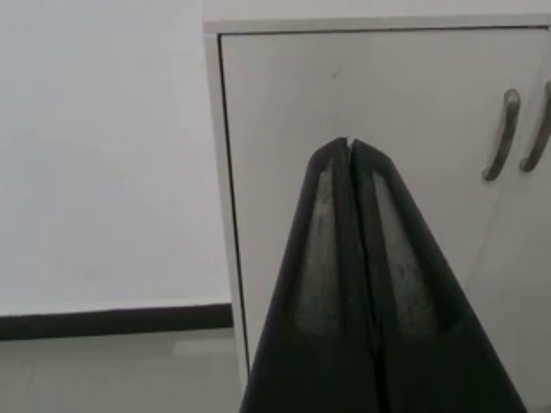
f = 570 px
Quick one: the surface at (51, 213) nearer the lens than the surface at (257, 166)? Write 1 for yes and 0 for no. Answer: 0
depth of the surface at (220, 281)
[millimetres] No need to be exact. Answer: approx. 924 mm
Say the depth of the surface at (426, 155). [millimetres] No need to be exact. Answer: approx. 430 mm
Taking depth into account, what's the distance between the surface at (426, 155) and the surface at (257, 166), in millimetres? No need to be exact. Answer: approx. 128 mm
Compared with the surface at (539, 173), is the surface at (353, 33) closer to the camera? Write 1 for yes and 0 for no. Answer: 1
